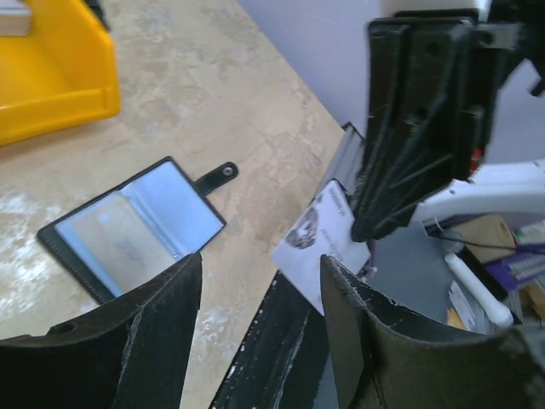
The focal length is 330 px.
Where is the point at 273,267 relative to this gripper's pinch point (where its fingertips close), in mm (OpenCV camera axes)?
(3, 51, 273)

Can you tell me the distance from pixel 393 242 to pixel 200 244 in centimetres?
41.7

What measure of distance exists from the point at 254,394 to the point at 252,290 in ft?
0.350

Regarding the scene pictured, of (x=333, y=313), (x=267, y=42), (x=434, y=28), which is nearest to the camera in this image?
(x=333, y=313)

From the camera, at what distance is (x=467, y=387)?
1.67 inches

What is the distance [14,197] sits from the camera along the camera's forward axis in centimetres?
26.5

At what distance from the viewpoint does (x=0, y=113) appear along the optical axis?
240 millimetres

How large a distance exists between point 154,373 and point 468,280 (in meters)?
0.825

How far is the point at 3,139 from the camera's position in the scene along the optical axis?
0.246m

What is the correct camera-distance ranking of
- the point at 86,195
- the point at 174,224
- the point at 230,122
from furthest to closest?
the point at 230,122 → the point at 174,224 → the point at 86,195

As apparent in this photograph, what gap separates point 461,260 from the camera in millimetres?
753

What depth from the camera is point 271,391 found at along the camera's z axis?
345 mm

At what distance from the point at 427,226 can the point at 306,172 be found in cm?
37.7

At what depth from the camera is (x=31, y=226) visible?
265 millimetres

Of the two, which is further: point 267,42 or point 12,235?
point 267,42

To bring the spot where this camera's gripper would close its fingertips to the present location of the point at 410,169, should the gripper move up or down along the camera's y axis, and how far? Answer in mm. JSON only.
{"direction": "up", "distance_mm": 47}

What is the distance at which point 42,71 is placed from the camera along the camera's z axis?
0.320 m

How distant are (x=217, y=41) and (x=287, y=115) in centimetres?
16.4

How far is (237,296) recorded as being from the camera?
36.9cm

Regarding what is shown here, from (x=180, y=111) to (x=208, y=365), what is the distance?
297 millimetres

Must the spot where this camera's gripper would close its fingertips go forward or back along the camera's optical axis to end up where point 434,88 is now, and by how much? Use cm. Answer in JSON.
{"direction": "forward", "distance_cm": 2.5}

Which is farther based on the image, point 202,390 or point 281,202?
point 281,202

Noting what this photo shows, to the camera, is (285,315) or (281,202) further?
(281,202)

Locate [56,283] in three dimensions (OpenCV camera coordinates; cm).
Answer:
(-17.6, 6.1, 26.1)

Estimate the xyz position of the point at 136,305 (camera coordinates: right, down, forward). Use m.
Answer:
(-0.038, 0.026, 0.088)

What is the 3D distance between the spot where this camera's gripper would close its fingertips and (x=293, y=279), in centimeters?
3.5

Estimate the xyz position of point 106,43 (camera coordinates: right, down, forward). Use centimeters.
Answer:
(-15.1, -14.4, 28.8)
